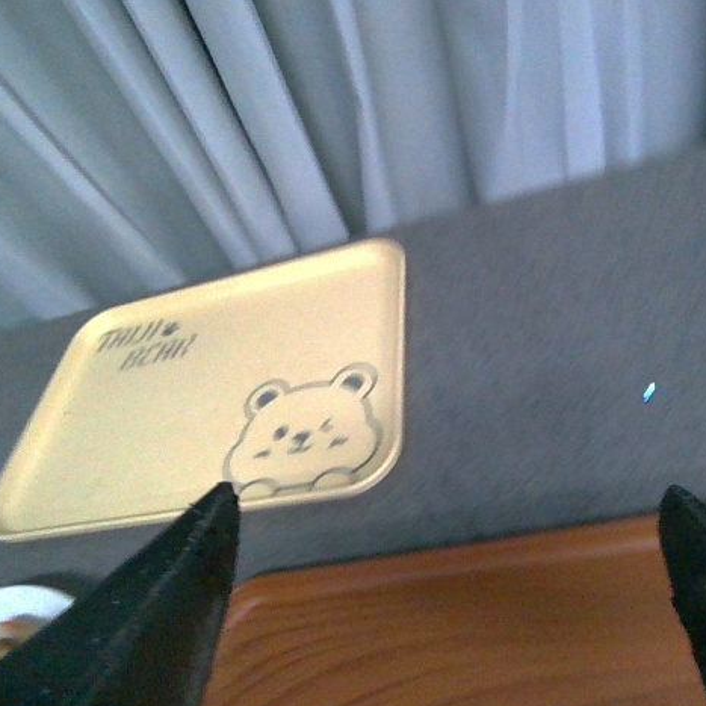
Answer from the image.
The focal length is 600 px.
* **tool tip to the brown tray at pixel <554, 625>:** 0.227 meters.
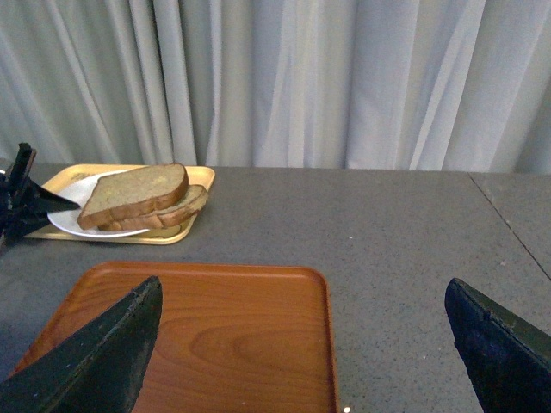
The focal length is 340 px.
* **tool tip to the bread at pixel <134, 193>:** 0.432 meters.
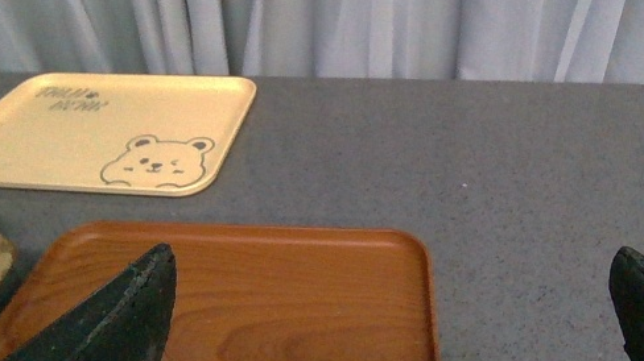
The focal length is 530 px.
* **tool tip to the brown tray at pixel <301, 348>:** 0.284 meters.
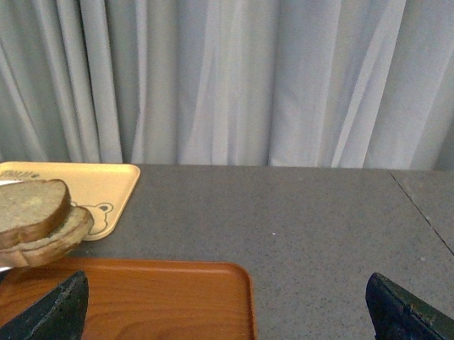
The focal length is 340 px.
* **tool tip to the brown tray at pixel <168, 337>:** 0.283 meters.
